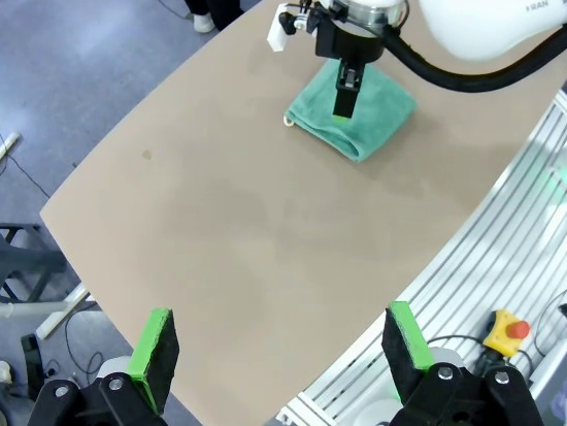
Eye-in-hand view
Q: Measure the point at (176, 239) to the point at (325, 97), straight line. (in cm)
A: Straight line: 37cm.
Q: Measure the point at (189, 203) to the point at (62, 58), straight line. (in cm)
A: Straight line: 183cm.
Q: Measure the point at (544, 352) to the point at (103, 336), straight line. (in cm)
A: Straight line: 166cm.
Q: Can you see whether the point at (544, 352) or the point at (103, 336) is farther from the camera?
A: Looks like the point at (103, 336).
Q: Compared with the point at (62, 58), is the point at (325, 97) farther from the camera?
A: no
Q: Report the depth value at the point at (189, 203). (in cm)
A: 65cm, roughly.
Q: What's the camera depth reading for the point at (456, 98)? (in cm)
A: The depth is 65cm.
